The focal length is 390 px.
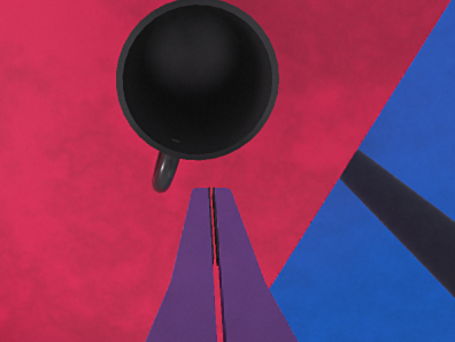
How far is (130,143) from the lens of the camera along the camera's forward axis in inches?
11.01

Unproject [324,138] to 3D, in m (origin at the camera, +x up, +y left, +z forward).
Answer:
(0.025, -0.071, 0.294)

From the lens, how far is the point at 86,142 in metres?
0.276

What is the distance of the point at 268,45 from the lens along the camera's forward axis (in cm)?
16.7

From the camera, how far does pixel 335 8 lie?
0.260 m

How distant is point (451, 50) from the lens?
3.308 ft

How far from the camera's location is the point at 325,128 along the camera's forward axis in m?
0.291

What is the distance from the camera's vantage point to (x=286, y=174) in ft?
0.991

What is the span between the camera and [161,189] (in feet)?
0.678

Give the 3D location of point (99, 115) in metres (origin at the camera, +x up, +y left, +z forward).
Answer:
(0.040, 0.092, 0.269)

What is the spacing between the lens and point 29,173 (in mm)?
280
